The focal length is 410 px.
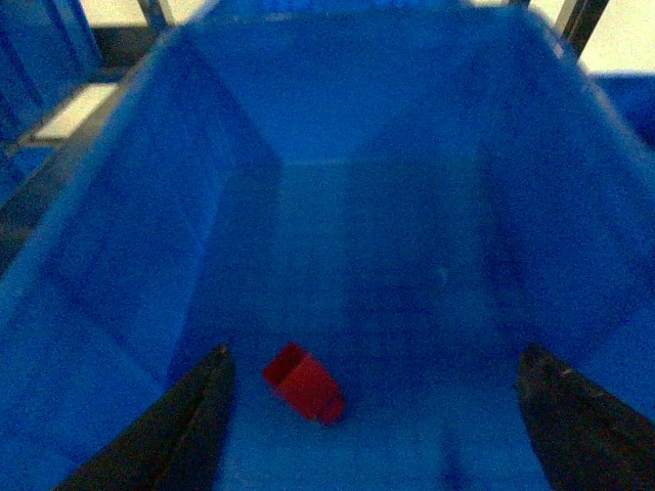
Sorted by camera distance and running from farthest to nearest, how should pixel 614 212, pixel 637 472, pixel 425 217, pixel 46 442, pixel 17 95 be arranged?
pixel 17 95, pixel 425 217, pixel 614 212, pixel 46 442, pixel 637 472

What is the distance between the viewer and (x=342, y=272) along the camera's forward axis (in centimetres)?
39.6

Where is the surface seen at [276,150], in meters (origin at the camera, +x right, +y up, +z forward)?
(-0.067, 0.124, 0.488)

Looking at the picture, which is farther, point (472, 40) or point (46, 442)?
point (472, 40)

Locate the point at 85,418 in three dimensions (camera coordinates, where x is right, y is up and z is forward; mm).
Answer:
(-131, -87, 218)

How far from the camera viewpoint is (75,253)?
21.9 centimetres

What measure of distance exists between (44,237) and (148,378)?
0.123 m

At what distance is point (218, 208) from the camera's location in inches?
17.17

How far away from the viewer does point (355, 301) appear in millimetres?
375

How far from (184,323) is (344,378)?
0.467 ft

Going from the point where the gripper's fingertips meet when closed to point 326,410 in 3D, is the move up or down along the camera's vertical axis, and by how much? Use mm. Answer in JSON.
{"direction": "down", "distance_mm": 81}

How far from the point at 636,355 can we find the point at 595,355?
0.118 feet

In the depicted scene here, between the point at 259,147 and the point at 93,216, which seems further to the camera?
the point at 259,147

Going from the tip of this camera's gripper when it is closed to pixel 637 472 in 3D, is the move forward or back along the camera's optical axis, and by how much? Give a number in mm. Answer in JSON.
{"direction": "back", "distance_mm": 35}

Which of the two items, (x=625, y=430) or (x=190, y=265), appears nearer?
(x=625, y=430)

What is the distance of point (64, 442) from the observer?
0.665ft

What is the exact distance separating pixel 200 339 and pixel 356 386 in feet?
0.451

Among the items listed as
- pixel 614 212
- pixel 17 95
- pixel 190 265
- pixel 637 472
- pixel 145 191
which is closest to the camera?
pixel 637 472

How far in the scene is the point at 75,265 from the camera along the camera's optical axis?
0.717 ft

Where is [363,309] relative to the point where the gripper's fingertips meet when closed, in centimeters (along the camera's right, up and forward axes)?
(1.8, -2.5, 26.7)

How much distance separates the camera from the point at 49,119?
68.6 cm

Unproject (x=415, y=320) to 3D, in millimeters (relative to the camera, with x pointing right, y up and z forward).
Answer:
(71, -57, 357)

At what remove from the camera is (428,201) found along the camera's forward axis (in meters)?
0.447

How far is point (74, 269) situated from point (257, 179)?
0.280 m

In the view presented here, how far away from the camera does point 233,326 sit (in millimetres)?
359

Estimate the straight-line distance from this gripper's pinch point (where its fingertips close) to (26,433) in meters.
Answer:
0.174

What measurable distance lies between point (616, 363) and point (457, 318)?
13.5 cm
